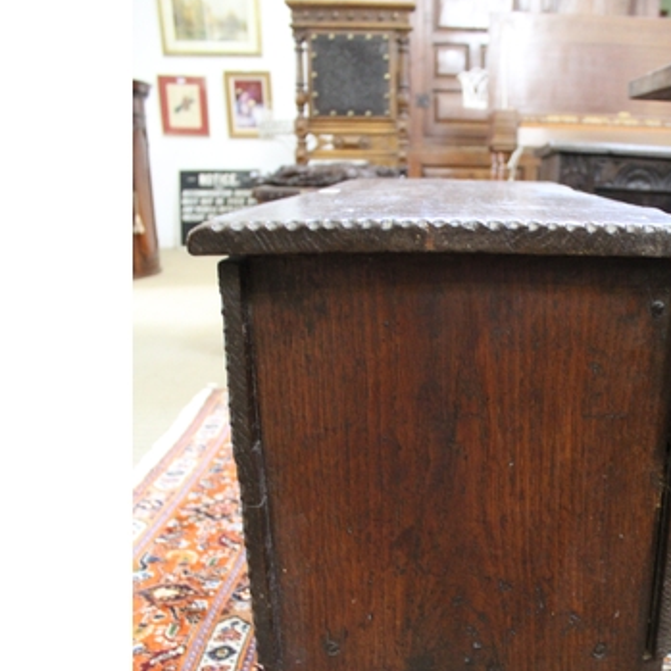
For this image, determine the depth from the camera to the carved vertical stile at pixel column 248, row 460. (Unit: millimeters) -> about 1067 millimetres
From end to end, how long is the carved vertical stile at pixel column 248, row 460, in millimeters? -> about 366 millimetres
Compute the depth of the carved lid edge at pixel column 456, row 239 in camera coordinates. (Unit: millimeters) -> about 991 millimetres
